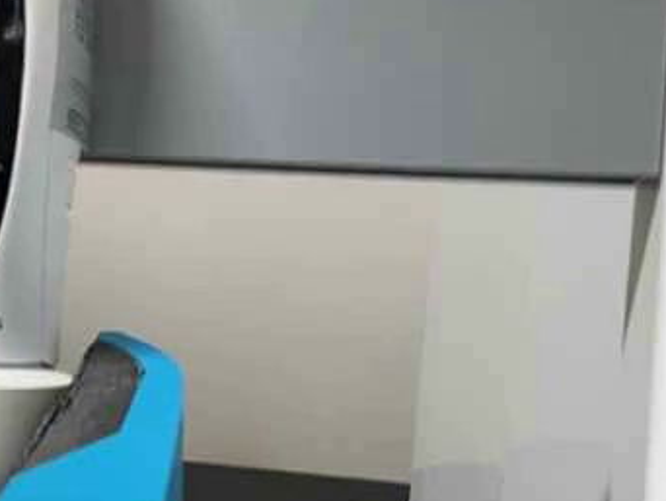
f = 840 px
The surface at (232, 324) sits 81 cm from the camera.
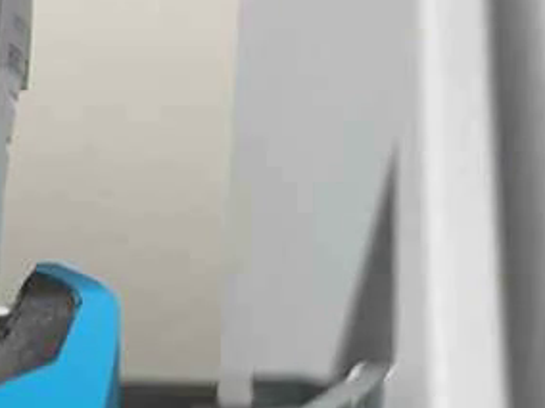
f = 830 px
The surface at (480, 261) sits 24 cm from the camera.
